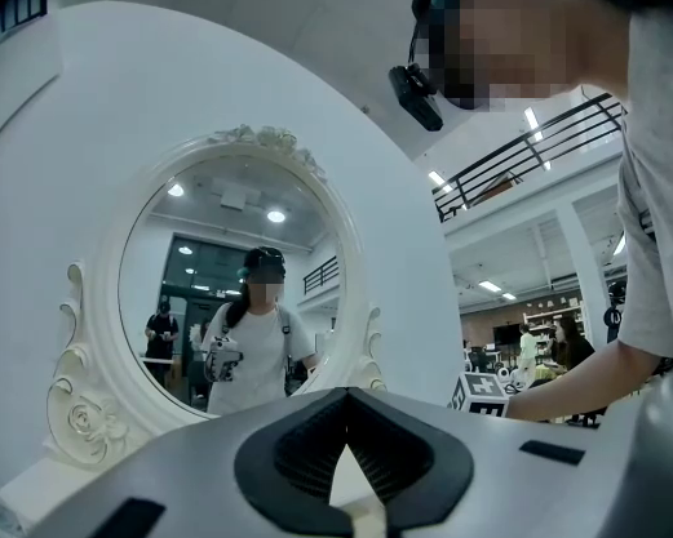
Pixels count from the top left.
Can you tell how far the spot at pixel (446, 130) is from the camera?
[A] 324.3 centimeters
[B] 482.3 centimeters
A
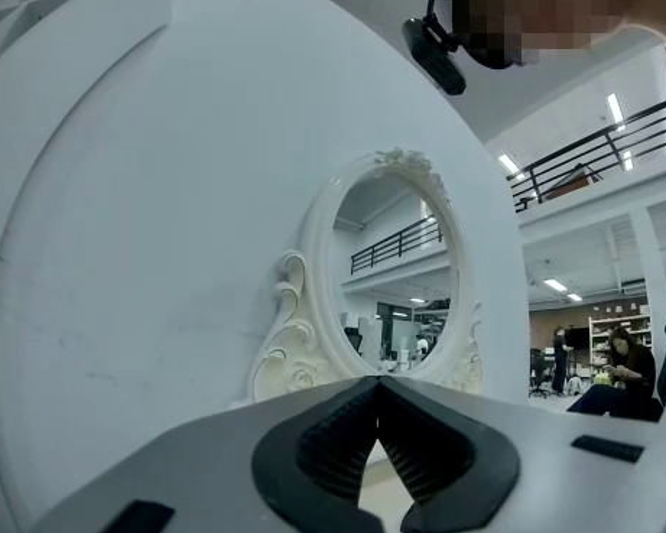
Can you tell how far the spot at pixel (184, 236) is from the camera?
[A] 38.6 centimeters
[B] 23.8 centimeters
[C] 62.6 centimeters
A
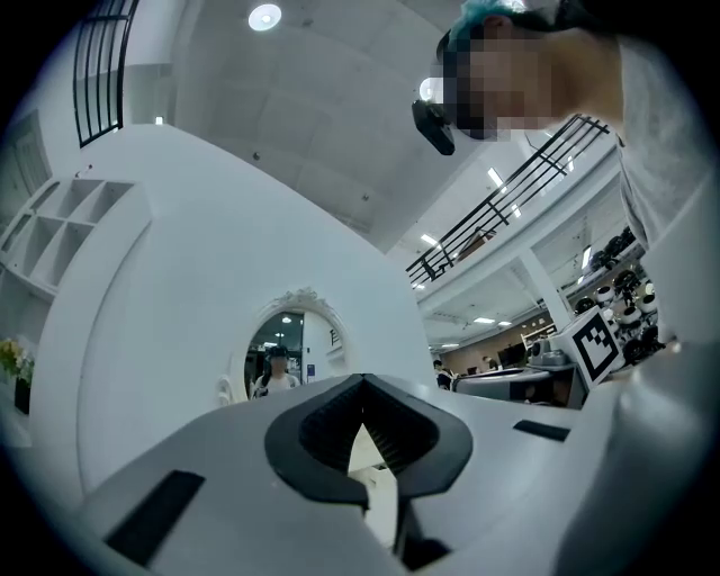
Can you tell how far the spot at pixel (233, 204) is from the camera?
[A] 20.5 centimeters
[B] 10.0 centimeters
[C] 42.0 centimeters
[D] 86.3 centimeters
D
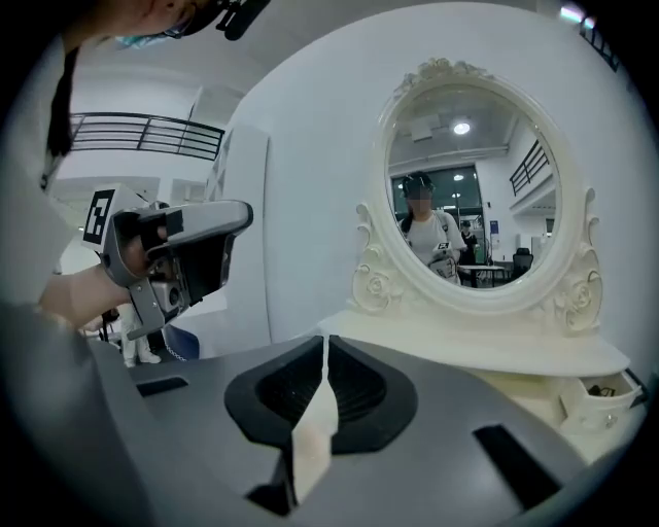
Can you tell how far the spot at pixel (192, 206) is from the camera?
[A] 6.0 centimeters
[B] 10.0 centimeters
B
